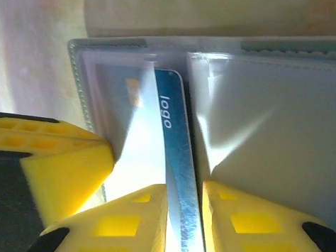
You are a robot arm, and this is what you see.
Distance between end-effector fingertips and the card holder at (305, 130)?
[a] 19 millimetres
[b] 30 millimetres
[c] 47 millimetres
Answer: [c]
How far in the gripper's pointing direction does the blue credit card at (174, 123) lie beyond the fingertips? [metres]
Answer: 0.009 metres
